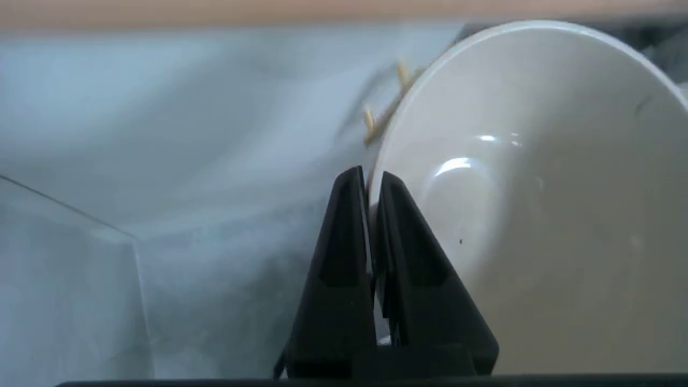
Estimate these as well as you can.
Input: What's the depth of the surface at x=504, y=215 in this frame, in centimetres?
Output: The surface at x=504, y=215 sits about 16.6cm away.
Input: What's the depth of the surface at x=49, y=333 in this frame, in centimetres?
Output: The surface at x=49, y=333 sits about 34.7cm away.
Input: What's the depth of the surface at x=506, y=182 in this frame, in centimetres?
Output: The surface at x=506, y=182 sits about 16.5cm away.
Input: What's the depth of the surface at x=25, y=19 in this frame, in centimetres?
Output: The surface at x=25, y=19 sits about 15.7cm away.
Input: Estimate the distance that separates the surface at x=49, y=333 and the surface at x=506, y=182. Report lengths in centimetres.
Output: Roughly 43.6cm.
